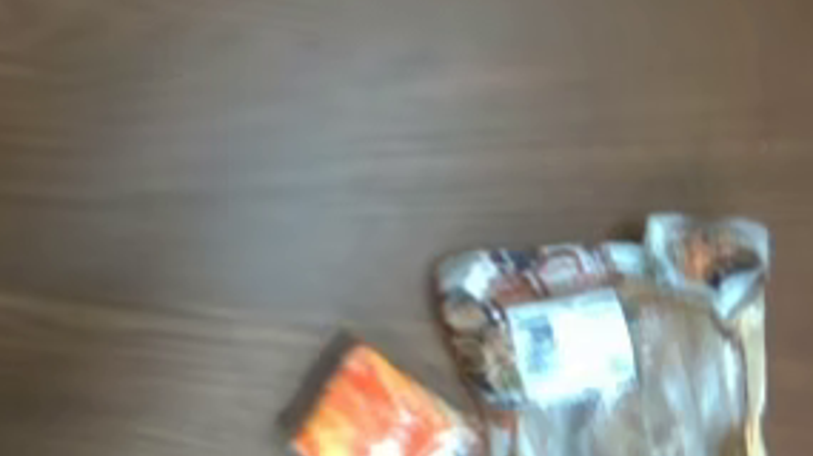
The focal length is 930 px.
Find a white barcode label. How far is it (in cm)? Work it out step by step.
Location: (569, 332)
Edge pixels: (518, 357), (630, 335)
Size in the image = √((630 − 518)² + (357 − 335)²) = 114 px
Real size ≈ 4.9 cm
Distance from the camera = focal length × real size ÷ size in the image = 930 × 4.9 ÷ 114 = 40.0 cm
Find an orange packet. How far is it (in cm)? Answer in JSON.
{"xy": [380, 434], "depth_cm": 38.1}
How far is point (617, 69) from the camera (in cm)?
43.4
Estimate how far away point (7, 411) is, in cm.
38.1
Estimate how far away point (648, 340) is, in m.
0.399
